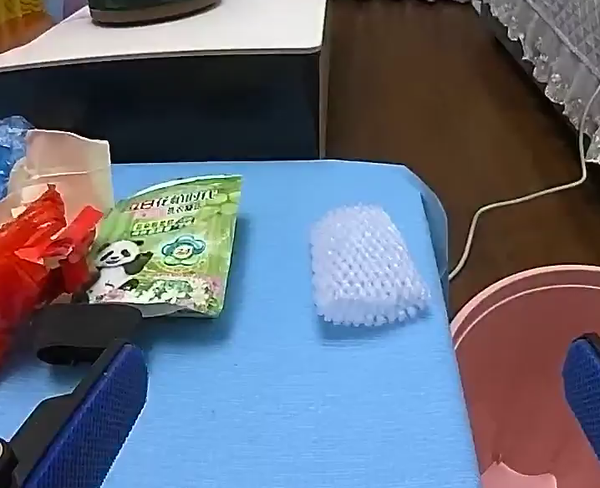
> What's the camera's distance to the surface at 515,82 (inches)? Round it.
approximately 53 inches
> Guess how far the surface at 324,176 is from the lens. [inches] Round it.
approximately 16 inches
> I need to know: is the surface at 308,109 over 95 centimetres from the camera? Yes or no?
no
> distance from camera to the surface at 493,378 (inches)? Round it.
approximately 16 inches
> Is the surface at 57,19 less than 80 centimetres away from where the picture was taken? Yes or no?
yes
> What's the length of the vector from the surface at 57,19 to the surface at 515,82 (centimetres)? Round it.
approximately 126 centimetres
